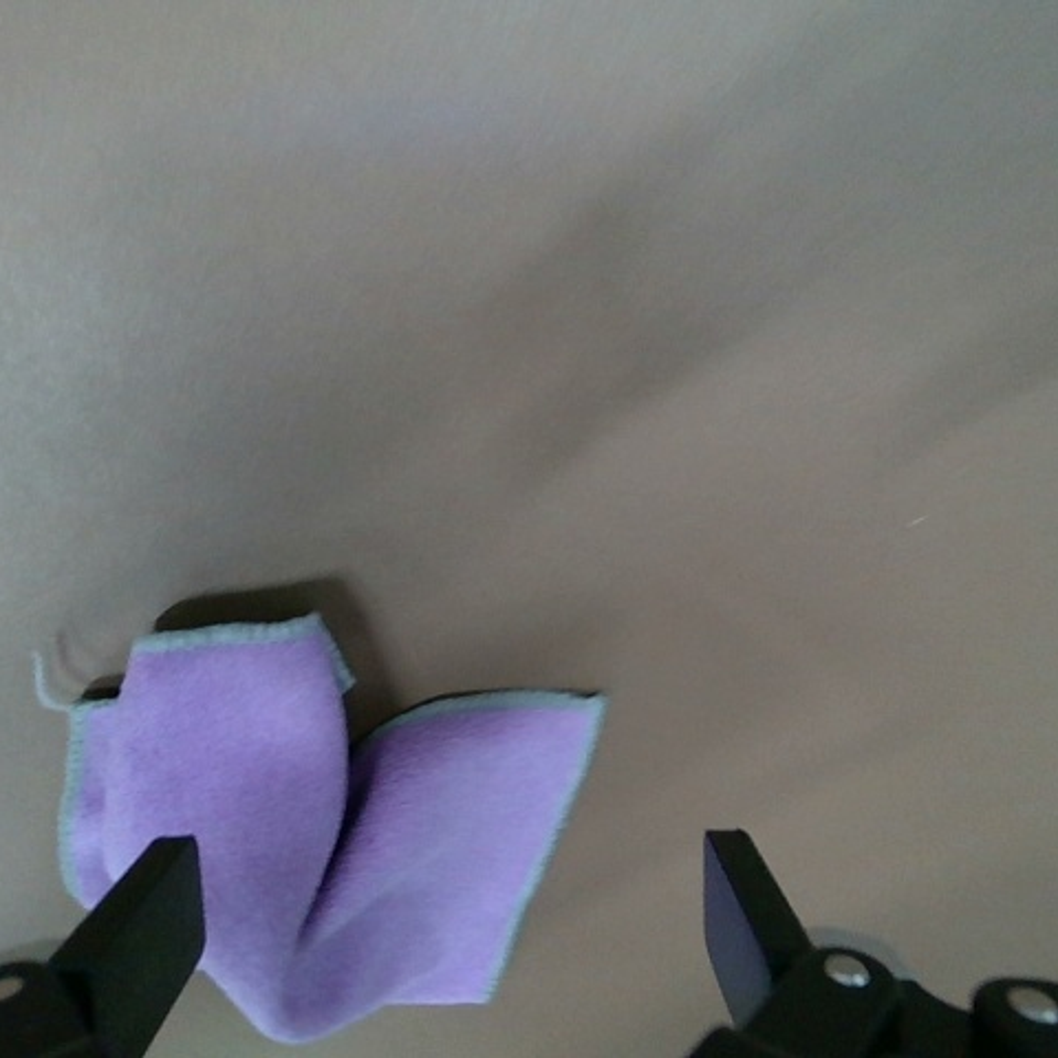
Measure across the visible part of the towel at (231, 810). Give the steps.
Actual span ~ 16.7 cm
Edges: (69, 765), (530, 894)
Span in the image = sqrt((530 - 69)**2 + (894 - 765)**2) = 479 px
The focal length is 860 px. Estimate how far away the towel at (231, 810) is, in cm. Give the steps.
Distance from the camera = focal length * actual span / span in the image = 860 * 16.7 / 479 = 30.0 cm
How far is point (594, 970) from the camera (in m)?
0.348
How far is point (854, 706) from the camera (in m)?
0.280
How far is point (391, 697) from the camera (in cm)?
27.6
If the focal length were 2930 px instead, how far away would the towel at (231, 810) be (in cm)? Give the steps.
Distance from the camera = focal length * actual span / span in the image = 2930 * 16.7 / 479 = 102.2 cm
